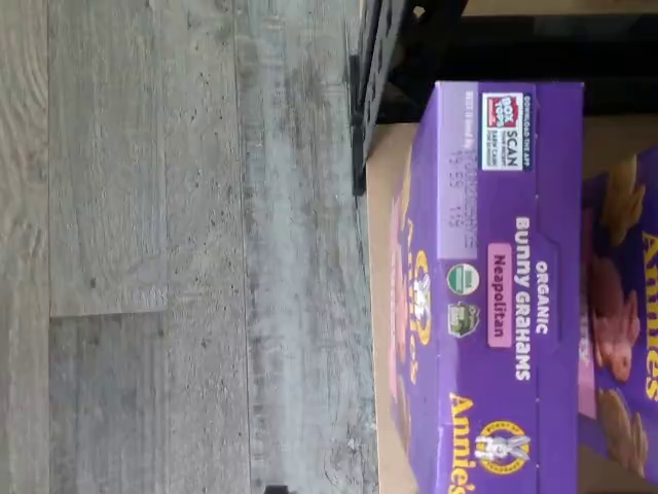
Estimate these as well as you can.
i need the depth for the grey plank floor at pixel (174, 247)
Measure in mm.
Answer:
462 millimetres
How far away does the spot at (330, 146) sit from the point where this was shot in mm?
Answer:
475 millimetres
